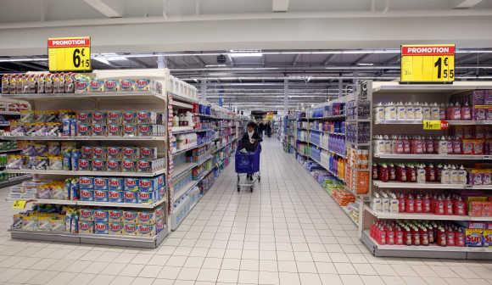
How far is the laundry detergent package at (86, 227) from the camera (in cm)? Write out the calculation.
Edge pixels: (78, 227), (93, 227)
Real size ~ 22.4 cm
Size in the image = 93 - 78 = 15 px
Focal length ~ 260 px
Distance from the camera = focal length * real size / size in the image = 260 * 22.4 / 15 = 388.3 cm
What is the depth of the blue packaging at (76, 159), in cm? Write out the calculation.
Edge pixels: (75, 149), (75, 170)
Real size ~ 30.9 cm
Size in the image = 170 - 149 = 21 px
Distance from the camera = focal length * real size / size in the image = 260 * 30.9 / 21 = 382.6 cm
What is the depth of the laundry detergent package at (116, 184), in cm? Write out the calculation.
Edge pixels: (108, 184), (124, 184)
Real size ~ 22.4 cm
Size in the image = 124 - 108 = 16 px
Distance from the camera = focal length * real size / size in the image = 260 * 22.4 / 16 = 364.0 cm
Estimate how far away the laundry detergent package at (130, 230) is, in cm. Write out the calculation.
Edge pixels: (123, 229), (137, 229)
Real size ~ 20.0 cm
Size in the image = 137 - 123 = 14 px
Distance from the camera = focal length * real size / size in the image = 260 * 20.0 / 14 = 371.4 cm
